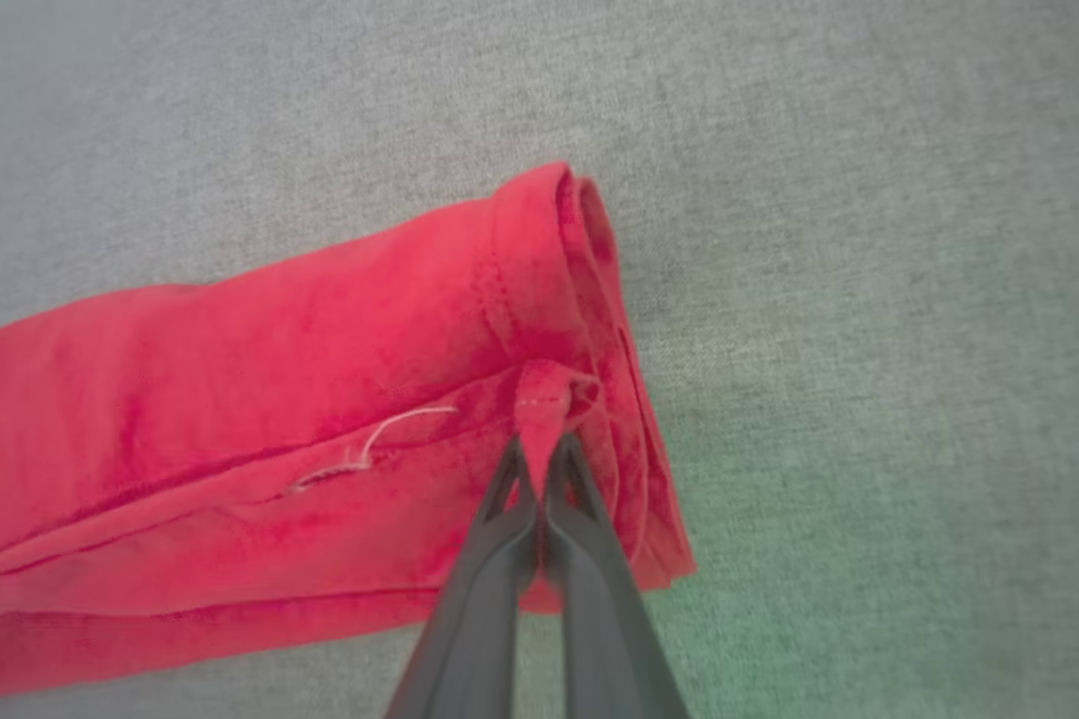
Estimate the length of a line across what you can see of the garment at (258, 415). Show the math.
True size ≈ 9.5 cm
Endpoints: (235, 277), (296, 644)
Apparent size = √((296 − 235)² + (644 − 277)²) = 372 px
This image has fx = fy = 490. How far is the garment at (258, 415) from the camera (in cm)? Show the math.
Depth = focal length × true size / apparent size = 490 × 9.5 / 372 = 12.5 cm
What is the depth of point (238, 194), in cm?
15.3
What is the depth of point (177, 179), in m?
0.161
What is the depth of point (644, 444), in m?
0.104
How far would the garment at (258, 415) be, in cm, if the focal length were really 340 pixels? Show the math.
Depth = focal length × true size / apparent size = 340 × 9.5 / 372 = 8.7 cm
